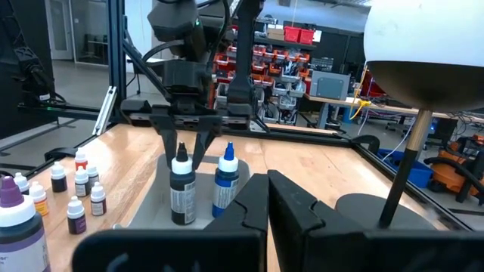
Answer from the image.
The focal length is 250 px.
Query: What gripper opening do I need for the black-labelled bottle seen at column 182, row 174? Round it.
Result: Best guess: 3 cm.
Query: What distance is the black-labelled bottle seen at column 182, row 174 from the camera at? Round it.
Result: Approximately 32 cm.
Query: How long is the black-labelled bottle seen at column 182, row 174, measured along its longest visible side? Round it.
Result: It comes to about 11 cm.
